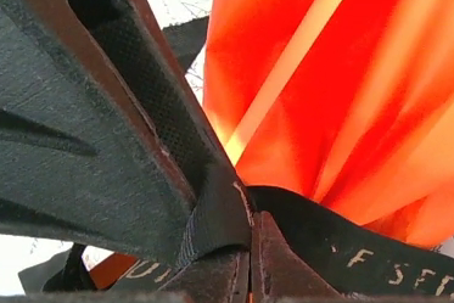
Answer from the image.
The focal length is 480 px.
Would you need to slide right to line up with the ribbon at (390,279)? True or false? true
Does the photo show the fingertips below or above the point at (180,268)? above
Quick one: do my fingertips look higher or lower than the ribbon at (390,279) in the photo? higher
